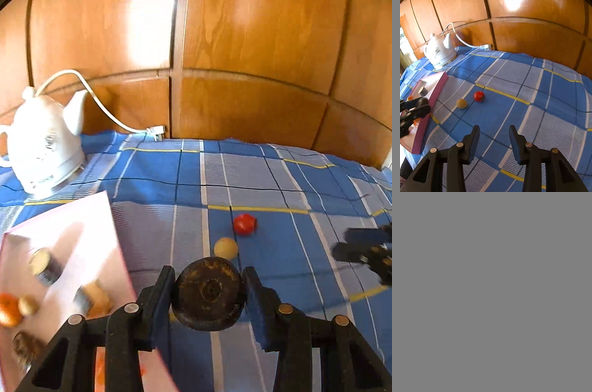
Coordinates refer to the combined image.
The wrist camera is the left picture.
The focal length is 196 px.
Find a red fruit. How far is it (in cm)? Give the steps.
Location: (245, 224)
Edges: (233, 224), (257, 224)
Size in pixels = 257 - 233 = 24 px
Actual size ≈ 3.1 cm
Distance = focal length × actual size / size in pixels = 196 × 3.1 / 24 = 25.3 cm
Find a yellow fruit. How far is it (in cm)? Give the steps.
Location: (226, 248)
Edges: (214, 244), (238, 252)
Size in pixels = √((238 - 214)² + (252 - 244)²) = 25 px
Actual size ≈ 2.8 cm
Distance = focal length × actual size / size in pixels = 196 × 2.8 / 25 = 22.0 cm
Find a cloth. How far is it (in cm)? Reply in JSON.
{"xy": [289, 176], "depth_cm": 35.1}
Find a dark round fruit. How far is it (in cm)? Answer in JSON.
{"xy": [209, 294], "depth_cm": 10.0}
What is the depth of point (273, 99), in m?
0.373
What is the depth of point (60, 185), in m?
0.273
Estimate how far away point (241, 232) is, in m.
0.241
